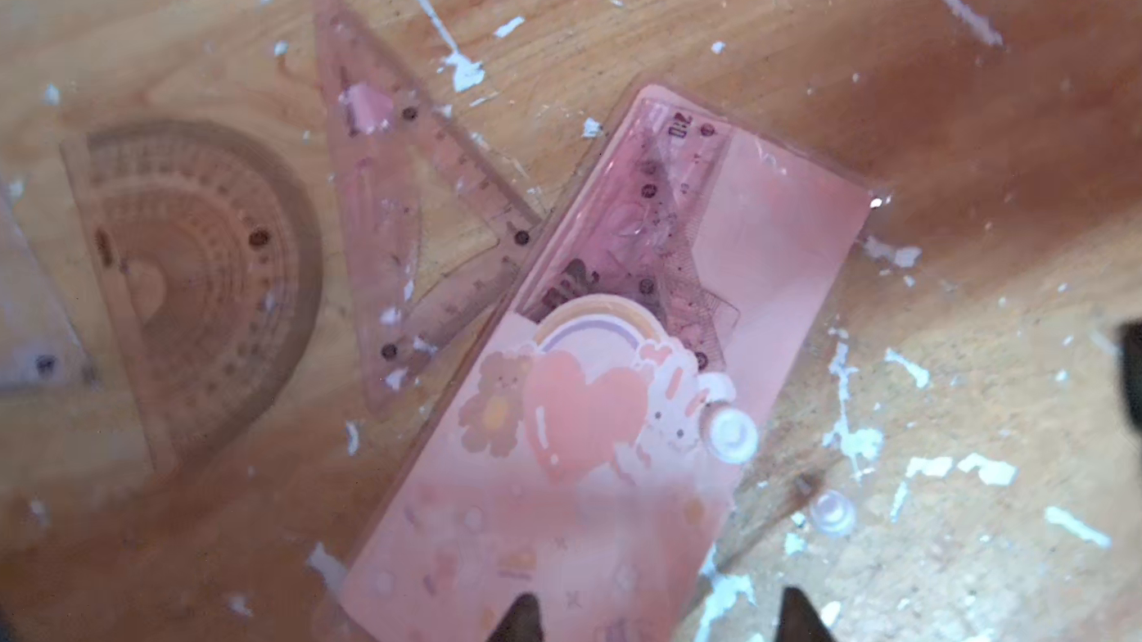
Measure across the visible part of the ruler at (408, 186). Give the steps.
Physical span ≈ 4.7 cm
Edge pixels: (338, 197), (498, 174)
Span in the image = sqrt((498 - 338)^2 + (197 - 174)^2) = 162 px
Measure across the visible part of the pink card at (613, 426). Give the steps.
Physical span ≈ 8.0 cm
Edge pixels: (474, 358), (734, 486)
Span in the image = sqrt((734 - 474)^2 + (486 - 358)^2) = 290 px
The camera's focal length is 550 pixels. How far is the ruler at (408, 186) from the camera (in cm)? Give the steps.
Depth = focal length * physical span / span in the image = 550 * 4.7 / 162 = 16.0 cm
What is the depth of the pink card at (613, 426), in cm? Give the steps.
Depth = focal length * physical span / span in the image = 550 * 8.0 / 290 = 15.2 cm
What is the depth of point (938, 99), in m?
0.185
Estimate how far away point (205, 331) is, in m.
0.151
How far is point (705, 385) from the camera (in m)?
0.158
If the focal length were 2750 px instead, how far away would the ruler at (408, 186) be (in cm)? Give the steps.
Depth = focal length * physical span / span in the image = 2750 * 4.7 / 162 = 79.8 cm
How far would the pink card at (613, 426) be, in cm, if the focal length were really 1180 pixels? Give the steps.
Depth = focal length * physical span / span in the image = 1180 * 8.0 / 290 = 32.6 cm
